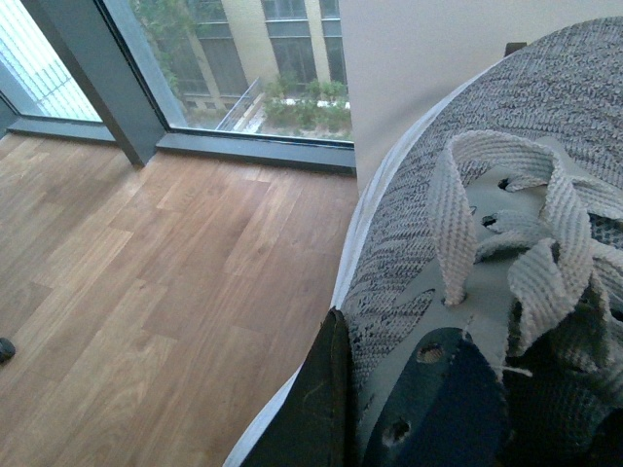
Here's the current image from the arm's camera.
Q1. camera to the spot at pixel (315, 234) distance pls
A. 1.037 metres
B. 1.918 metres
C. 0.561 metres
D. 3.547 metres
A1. A.

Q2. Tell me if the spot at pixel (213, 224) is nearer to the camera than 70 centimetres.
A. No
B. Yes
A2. A.

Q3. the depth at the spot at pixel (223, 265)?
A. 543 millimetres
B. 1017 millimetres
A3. B.

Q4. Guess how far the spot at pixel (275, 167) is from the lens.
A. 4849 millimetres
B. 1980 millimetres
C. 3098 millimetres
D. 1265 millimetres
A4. D.

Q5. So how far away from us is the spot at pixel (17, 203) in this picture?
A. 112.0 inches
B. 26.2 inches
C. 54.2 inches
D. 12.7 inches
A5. C.

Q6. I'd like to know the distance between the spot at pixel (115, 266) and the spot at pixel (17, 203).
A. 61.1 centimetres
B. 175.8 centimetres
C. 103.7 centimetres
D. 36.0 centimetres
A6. A.

